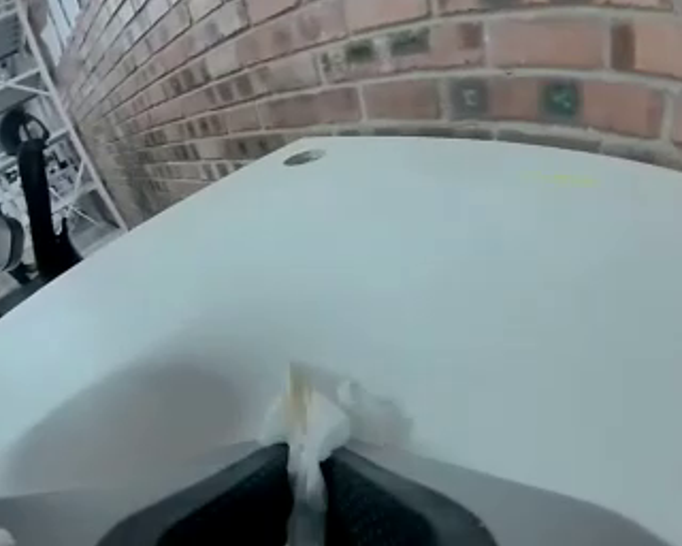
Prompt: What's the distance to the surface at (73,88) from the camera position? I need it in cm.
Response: about 119.7 centimeters

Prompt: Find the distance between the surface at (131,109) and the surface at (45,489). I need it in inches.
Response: about 46.6 inches

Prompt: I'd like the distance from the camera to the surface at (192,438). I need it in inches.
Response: about 5.0 inches

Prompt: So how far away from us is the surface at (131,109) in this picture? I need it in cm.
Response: about 90.0 centimeters

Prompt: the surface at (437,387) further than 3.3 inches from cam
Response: yep

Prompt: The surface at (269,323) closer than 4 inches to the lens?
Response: nope

